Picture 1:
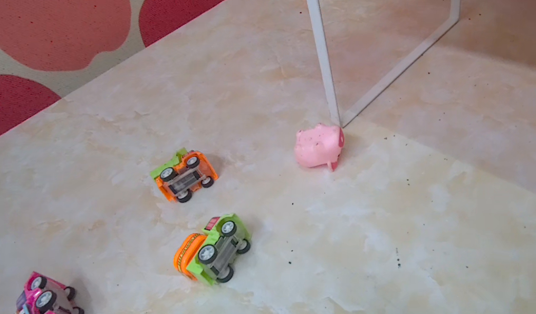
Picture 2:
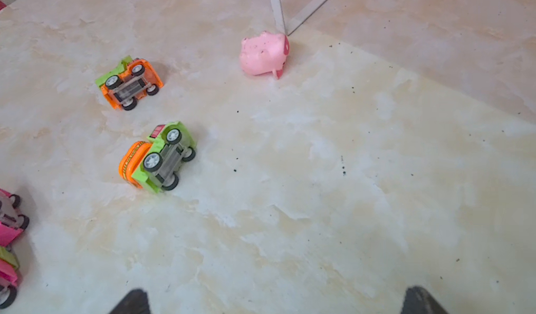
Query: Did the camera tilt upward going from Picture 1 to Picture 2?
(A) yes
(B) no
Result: (B) no
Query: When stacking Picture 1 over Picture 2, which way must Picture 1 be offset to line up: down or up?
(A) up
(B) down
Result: (A) up
